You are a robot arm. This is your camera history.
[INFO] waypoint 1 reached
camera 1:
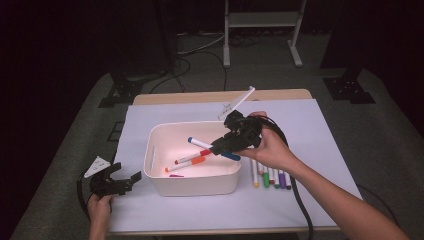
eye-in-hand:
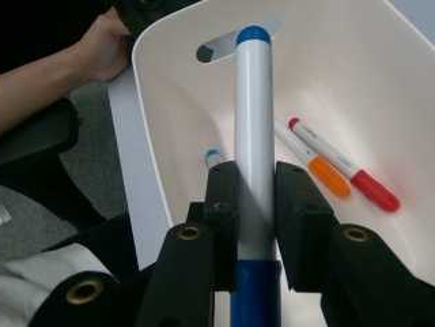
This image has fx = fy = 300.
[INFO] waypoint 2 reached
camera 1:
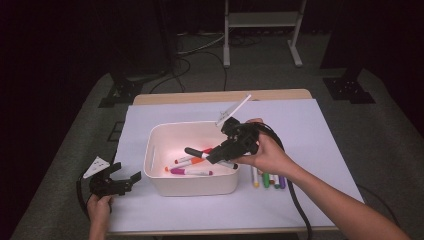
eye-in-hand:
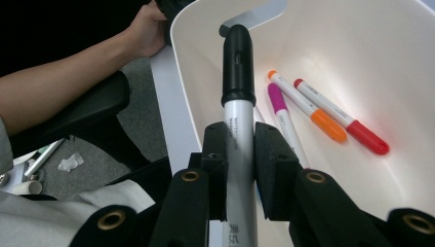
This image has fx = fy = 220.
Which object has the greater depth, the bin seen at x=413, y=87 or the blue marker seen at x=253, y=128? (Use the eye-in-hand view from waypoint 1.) the bin
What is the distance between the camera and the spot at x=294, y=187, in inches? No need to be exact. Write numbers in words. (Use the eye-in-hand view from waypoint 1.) three inches
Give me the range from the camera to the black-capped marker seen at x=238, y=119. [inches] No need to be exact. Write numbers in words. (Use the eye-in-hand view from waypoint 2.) four inches
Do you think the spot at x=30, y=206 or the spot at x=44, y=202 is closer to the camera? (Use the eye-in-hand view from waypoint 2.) the spot at x=30, y=206
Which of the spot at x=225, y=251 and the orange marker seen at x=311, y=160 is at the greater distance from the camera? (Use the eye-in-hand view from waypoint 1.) the orange marker seen at x=311, y=160
